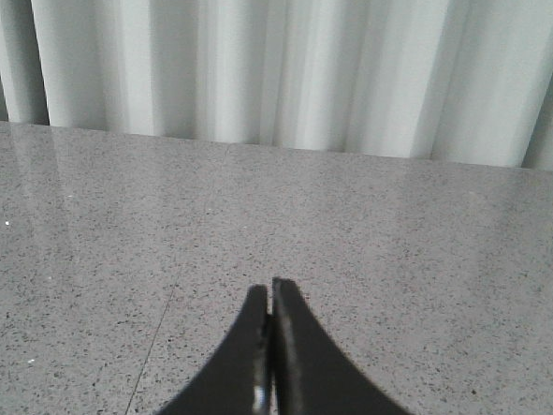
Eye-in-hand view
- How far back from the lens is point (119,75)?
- 26.5 in
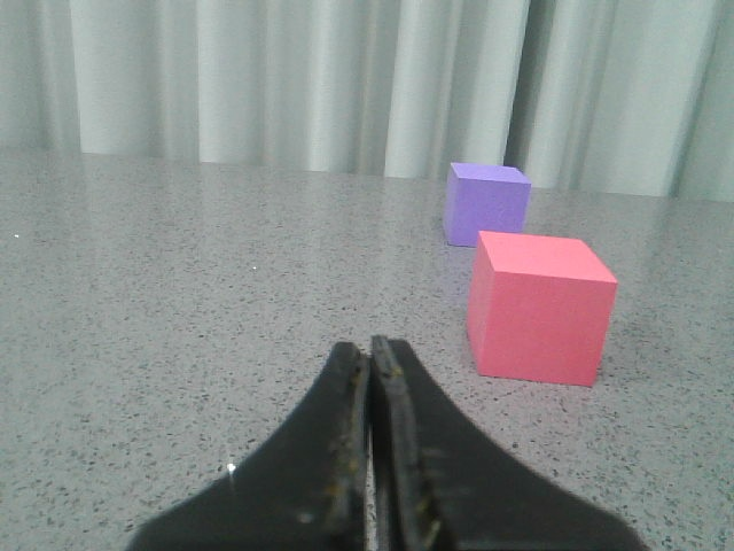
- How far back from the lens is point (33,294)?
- 13.6 in
